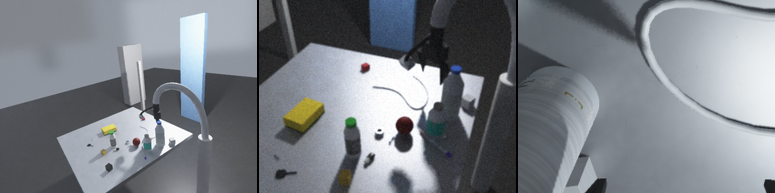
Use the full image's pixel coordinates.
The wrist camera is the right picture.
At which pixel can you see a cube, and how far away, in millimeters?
(576, 185), 217 millimeters

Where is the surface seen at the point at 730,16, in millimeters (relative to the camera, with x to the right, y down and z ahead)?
(63, -59, 167)

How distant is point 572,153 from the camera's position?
154 millimetres

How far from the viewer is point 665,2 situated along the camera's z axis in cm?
16.0

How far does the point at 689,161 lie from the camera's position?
242 millimetres

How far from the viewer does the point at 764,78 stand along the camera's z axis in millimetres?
191

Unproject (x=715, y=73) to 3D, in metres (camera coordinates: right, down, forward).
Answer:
(0.057, -0.018, 0.192)

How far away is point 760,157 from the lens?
23.4 centimetres

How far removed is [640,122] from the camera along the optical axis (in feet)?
0.725

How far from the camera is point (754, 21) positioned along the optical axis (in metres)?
0.168

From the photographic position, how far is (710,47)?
0.591 feet
